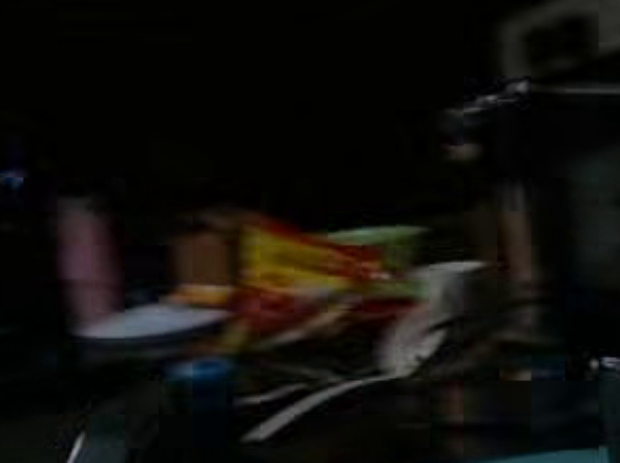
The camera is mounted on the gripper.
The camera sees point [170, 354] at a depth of 1124 mm.
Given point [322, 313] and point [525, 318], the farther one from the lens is point [322, 313].
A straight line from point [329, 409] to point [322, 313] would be 263 mm long.
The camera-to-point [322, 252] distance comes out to 1026 mm.
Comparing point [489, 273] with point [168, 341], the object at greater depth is point [168, 341].
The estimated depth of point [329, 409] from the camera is 753 mm.
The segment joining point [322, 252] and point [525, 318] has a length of 351 mm.
